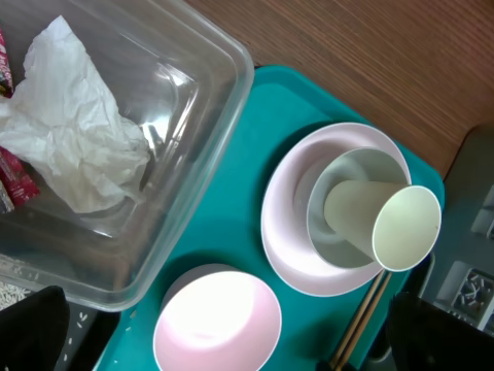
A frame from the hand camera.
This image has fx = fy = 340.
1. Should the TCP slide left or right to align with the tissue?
left
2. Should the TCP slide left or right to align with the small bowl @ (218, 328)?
left
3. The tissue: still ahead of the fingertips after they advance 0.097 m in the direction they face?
yep
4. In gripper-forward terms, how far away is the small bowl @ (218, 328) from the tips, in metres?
about 0.171 m
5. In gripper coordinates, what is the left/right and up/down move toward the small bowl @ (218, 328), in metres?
0.011 m left and 0.207 m down
